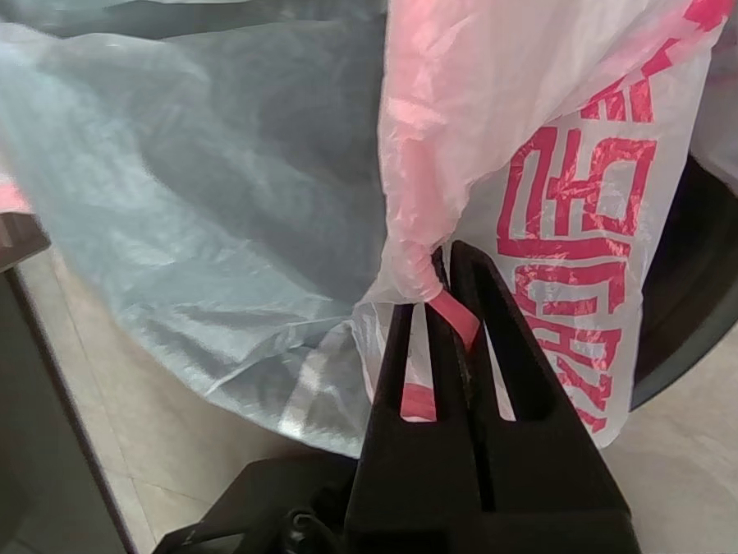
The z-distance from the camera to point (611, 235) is 133 mm.
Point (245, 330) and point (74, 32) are 118 mm apart.
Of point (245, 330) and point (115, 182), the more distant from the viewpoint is point (245, 330).
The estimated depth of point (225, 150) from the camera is 194 mm.
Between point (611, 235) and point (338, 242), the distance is 113 mm.
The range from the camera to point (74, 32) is 180 mm.
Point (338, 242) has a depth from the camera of 217 mm.
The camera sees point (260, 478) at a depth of 572 mm.
